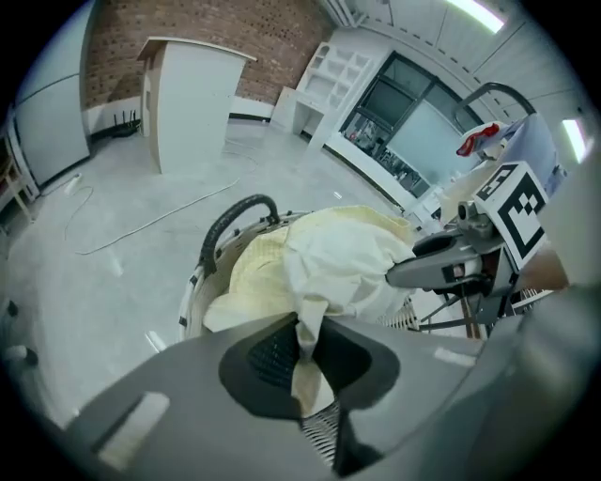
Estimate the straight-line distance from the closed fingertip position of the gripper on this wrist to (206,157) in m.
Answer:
1.141

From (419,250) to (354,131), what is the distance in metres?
3.347

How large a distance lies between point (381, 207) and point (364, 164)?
3.410ft

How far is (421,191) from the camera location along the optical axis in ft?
7.523

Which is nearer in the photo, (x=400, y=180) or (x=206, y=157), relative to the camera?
(x=206, y=157)

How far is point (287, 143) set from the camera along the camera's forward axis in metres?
1.762

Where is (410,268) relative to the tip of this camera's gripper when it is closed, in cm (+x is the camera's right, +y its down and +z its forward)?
(10.3, -2.7, 1.3)

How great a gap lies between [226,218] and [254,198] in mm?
34

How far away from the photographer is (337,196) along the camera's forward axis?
4.402 ft

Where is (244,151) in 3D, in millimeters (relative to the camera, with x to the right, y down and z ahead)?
(-521, -829, 1105)

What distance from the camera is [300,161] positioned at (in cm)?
151.3

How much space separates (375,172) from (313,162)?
1.421 m

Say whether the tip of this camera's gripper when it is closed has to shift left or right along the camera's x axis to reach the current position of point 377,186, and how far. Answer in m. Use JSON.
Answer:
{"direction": "right", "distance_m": 1.431}

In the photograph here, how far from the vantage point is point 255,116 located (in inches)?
74.82

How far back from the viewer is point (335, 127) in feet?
7.269

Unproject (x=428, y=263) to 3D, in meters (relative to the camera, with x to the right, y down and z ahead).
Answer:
(0.122, 0.020, 0.109)

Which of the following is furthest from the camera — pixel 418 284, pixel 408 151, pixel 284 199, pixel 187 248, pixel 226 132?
pixel 408 151

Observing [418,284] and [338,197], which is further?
[338,197]

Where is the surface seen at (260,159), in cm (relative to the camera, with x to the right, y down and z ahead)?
(-37.1, -75.1, 113.6)

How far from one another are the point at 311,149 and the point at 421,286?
2476 mm

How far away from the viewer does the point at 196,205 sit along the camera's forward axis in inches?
23.64

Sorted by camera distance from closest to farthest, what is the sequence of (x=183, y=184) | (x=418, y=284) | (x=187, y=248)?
(x=418, y=284) → (x=187, y=248) → (x=183, y=184)

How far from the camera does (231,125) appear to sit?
142.2 centimetres

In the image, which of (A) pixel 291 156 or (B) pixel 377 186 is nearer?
(A) pixel 291 156

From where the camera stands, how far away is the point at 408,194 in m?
2.188

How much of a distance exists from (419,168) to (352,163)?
4.434ft
